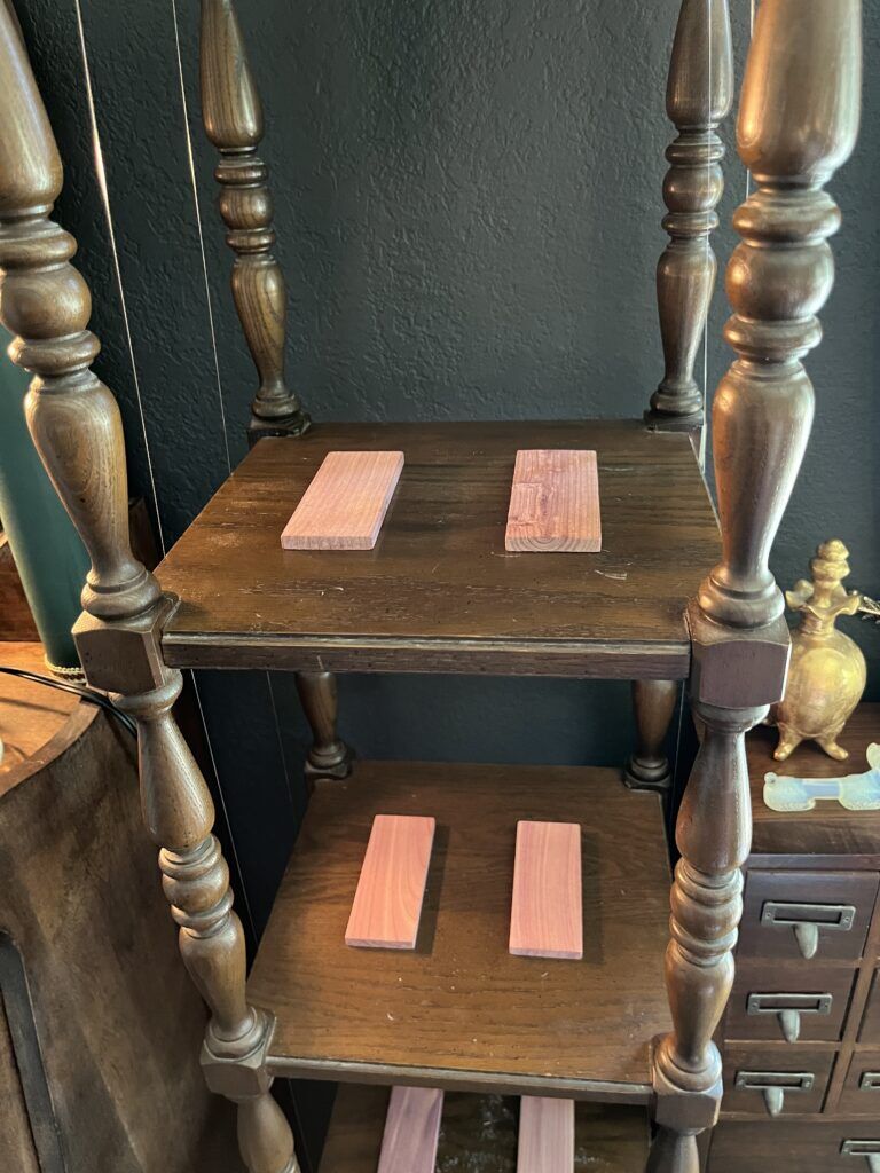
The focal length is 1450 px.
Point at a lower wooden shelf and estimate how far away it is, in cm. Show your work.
Position in the image: (468, 942)
Edge pixels: (256, 960), (665, 928)
Apparent size = sqrt((665 - 256)^2 + (960 - 928)^2) = 410 px
Actual size ≈ 35.6 cm
Distance from the camera = focal length * actual size / apparent size = 1450 * 35.6 / 410 = 125.9 cm
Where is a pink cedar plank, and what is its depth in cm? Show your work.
Position in the image: (547, 891)
Edge pixels: (547, 957), (548, 823)
Apparent size = sqrt((548 - 547)^2 + (957 - 823)^2) = 134 px
Actual size ≈ 12.1 cm
Distance from the camera = focal length * actual size / apparent size = 1450 * 12.1 / 134 = 130.9 cm
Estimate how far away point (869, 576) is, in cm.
149.4
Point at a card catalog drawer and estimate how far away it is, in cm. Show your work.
Position in the image: (788, 1004)
Edge pixels: (728, 1008), (849, 997)
Apparent size = sqrt((849 - 728)^2 + (1008 - 997)^2) = 121 px
Actual size ≈ 12.0 cm
Distance from the camera = focal length * actual size / apparent size = 1450 * 12.0 / 121 = 143.8 cm
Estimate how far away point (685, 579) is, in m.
1.056
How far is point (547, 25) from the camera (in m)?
1.280
